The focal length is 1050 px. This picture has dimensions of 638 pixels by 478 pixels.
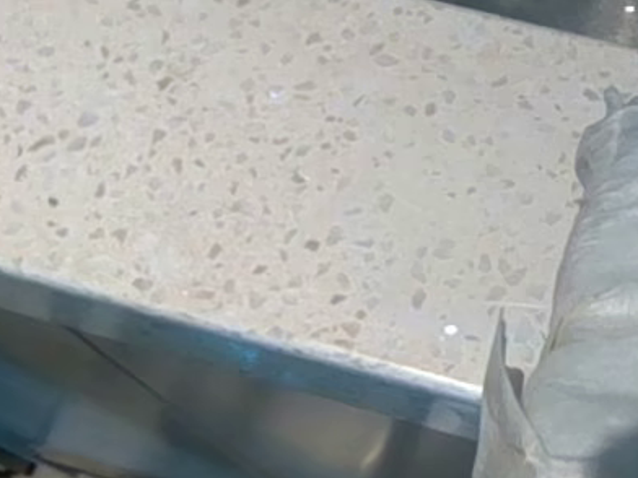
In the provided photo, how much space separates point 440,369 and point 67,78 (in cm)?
12.2

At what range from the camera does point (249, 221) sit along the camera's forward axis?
258mm

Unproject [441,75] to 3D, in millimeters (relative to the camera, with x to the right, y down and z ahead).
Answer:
(30, -41, 263)

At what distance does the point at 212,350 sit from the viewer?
0.841 ft

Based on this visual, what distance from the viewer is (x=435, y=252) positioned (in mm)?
243

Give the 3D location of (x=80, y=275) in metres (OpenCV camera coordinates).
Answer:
(-0.051, 0.008, 0.262)

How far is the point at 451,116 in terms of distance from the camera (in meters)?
0.26

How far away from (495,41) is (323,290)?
3.02 inches

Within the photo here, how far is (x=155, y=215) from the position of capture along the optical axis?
26.4cm

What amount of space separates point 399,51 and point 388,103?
1.6 cm

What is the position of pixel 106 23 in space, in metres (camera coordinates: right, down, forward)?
(-0.052, -0.055, 0.289)

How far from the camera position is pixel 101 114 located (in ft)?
0.91

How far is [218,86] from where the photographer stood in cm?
27.5

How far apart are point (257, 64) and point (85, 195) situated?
0.167 ft

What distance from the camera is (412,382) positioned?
0.766 ft

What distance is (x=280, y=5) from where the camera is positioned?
281mm
